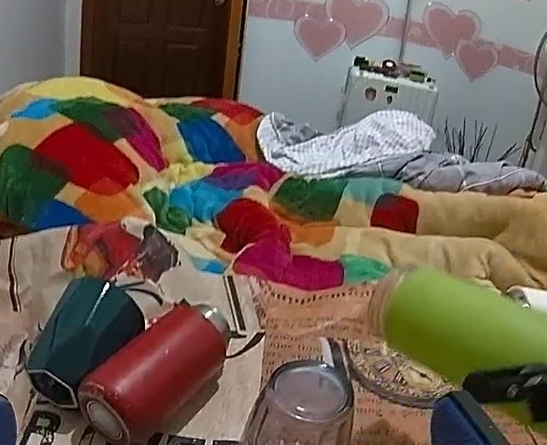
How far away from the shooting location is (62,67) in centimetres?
261.9

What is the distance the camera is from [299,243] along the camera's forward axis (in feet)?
2.547

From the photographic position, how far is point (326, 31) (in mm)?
2078

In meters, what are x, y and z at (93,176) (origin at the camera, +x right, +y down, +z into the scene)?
(-0.271, -0.073, 0.721)

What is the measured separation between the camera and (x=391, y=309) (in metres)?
0.299

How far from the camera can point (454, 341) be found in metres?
0.267

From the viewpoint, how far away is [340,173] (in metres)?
0.969

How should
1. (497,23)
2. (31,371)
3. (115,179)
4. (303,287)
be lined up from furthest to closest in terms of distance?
(497,23) > (115,179) > (303,287) > (31,371)

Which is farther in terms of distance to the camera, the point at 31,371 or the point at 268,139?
the point at 268,139

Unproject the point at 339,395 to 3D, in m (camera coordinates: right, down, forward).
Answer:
(0.040, 0.100, 0.277)

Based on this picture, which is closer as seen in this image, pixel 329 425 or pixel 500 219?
pixel 329 425

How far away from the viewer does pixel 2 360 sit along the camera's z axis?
0.504m

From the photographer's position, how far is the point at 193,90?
9.027 ft

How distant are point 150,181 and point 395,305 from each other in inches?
24.18

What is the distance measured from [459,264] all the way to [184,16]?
7.665 feet

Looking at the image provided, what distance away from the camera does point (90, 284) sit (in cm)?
36.0

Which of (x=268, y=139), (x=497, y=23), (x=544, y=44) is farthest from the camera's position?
(x=497, y=23)

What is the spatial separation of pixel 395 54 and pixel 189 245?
5.596ft

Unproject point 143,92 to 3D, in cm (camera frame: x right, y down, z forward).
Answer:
(-73.7, -76.0, 275.9)

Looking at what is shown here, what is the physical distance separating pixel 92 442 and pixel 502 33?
7.681 feet

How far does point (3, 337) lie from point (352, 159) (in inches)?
30.37

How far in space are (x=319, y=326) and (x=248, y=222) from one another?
240 mm

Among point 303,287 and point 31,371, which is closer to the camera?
point 31,371
